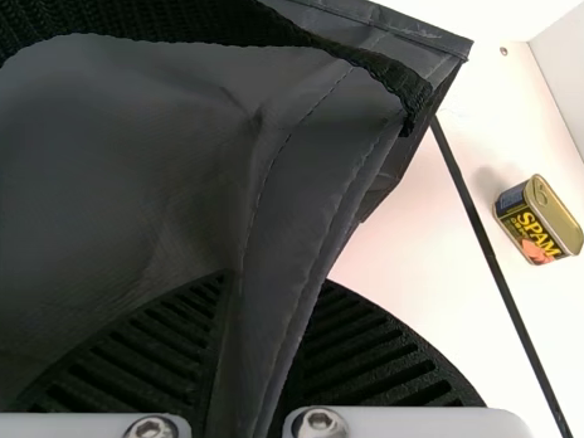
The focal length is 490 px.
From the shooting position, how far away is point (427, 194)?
50.4 centimetres

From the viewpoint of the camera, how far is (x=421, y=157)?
1.700 feet

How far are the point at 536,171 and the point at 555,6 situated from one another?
23.3 cm

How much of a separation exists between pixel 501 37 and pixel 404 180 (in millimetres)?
346

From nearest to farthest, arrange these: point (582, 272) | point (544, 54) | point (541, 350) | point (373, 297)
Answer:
1. point (373, 297)
2. point (541, 350)
3. point (582, 272)
4. point (544, 54)

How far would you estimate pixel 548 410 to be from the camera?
0.49m

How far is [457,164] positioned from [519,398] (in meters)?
0.25

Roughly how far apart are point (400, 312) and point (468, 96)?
316 millimetres

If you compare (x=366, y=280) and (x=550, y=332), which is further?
(x=550, y=332)

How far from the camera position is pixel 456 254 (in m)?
0.49

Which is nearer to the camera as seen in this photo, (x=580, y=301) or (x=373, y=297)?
(x=373, y=297)

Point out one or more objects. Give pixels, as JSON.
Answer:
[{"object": "bag", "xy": [319, 185]}]

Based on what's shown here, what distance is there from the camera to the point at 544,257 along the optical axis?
1.788 feet

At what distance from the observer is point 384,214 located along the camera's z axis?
0.46 metres

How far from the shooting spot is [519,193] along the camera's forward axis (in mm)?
532

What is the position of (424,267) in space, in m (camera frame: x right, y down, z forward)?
(0.127, 0.047, 0.466)

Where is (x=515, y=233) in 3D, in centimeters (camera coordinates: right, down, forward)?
(25.1, 1.6, 54.4)

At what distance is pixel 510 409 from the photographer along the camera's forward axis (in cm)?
46.3
